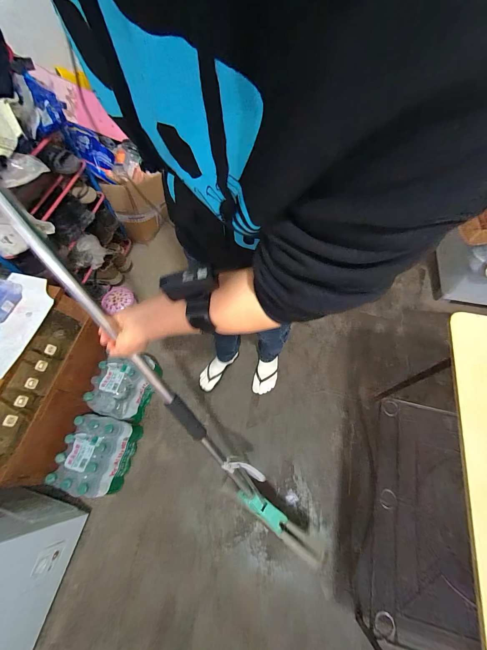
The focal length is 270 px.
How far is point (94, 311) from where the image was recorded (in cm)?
44.5

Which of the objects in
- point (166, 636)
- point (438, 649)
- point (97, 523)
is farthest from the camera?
point (97, 523)

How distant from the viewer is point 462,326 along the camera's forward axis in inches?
21.85

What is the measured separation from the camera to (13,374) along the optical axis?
744 mm

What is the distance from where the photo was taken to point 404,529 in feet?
2.822

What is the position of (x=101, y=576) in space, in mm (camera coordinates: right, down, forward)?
(-470, 830, 885)

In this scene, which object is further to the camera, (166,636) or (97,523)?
(97,523)

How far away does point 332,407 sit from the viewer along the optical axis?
3.646 feet

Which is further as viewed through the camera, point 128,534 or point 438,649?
point 128,534

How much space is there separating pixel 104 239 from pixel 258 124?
4.251 feet

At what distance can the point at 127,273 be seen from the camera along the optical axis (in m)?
1.451

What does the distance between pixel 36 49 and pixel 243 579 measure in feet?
6.673

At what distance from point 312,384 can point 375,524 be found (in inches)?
19.87

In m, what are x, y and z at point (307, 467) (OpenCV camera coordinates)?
(0.241, 0.538, 1.015)

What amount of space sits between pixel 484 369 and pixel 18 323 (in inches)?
46.21

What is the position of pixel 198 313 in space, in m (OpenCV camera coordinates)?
(-0.059, -0.015, 0.351)

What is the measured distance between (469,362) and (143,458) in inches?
42.44

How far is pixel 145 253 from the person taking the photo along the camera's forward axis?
58.79 inches

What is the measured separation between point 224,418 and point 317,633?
2.266 feet

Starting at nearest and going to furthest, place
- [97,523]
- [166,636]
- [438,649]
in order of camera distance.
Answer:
[438,649] → [166,636] → [97,523]

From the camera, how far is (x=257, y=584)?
87.3 centimetres

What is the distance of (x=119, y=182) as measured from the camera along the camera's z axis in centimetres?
127.2

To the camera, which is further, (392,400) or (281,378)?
(281,378)
